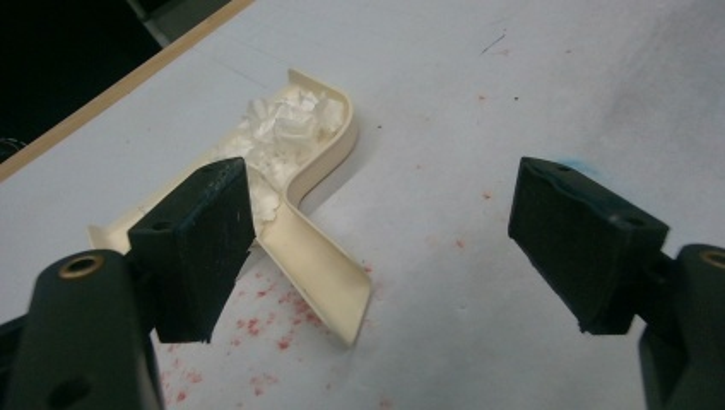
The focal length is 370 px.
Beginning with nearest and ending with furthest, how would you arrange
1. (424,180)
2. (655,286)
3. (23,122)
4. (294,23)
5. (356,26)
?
(655,286) → (424,180) → (356,26) → (294,23) → (23,122)

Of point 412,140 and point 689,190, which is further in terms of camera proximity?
point 412,140

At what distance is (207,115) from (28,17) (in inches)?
60.68

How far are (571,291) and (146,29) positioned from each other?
1.747 metres

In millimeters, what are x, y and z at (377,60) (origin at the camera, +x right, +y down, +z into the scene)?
(11, -108, 275)

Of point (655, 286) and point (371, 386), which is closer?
point (655, 286)

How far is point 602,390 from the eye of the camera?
12.6 centimetres

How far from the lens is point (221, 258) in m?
0.090

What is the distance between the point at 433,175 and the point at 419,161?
0.043 ft

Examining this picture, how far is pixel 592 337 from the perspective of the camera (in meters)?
0.135

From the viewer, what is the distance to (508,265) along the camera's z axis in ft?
0.523

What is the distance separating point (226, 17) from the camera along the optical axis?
0.449 meters

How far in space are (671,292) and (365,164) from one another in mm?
165

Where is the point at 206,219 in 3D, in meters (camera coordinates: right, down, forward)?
(-0.035, 0.003, 0.082)

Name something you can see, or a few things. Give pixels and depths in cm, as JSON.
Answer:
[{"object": "handle", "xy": [320, 263], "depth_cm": 18.8}]

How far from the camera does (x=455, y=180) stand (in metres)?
0.193

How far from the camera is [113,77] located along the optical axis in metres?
1.505

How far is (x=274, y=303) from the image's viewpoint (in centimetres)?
18.2
